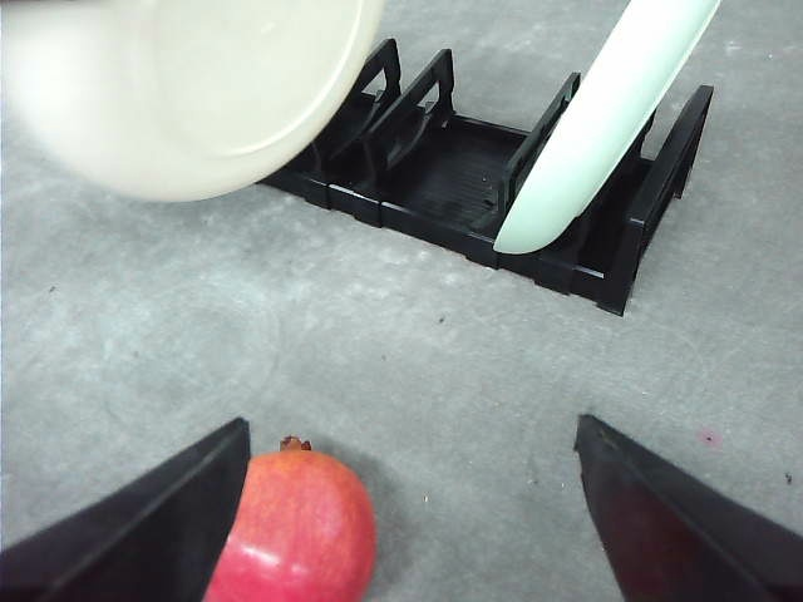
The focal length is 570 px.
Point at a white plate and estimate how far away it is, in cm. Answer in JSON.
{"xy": [166, 99], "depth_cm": 26.6}
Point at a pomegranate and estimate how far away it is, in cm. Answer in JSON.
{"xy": [303, 538], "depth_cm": 22.2}
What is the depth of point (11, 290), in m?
0.43
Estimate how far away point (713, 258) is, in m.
0.35
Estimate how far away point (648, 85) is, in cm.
22.4
